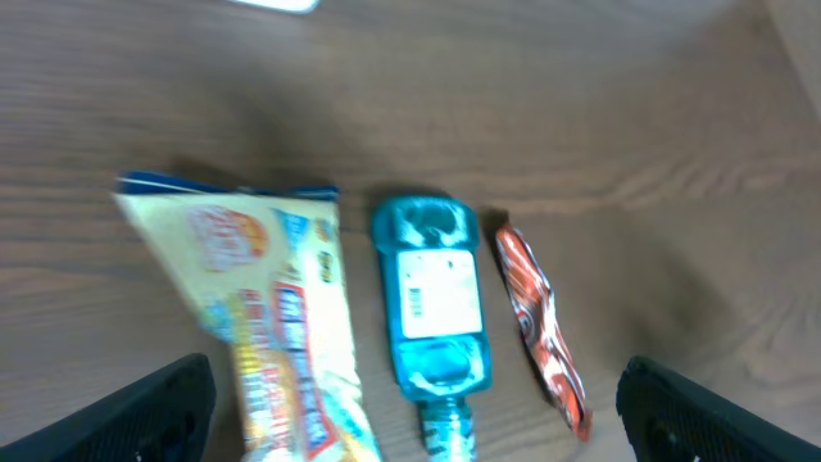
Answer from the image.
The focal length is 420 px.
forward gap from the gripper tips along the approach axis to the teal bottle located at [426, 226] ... 189 mm
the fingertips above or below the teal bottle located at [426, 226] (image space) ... below
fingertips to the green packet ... 139 mm
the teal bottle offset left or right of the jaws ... 9 mm right
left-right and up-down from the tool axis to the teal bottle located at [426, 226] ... 9 mm right and 51 mm down
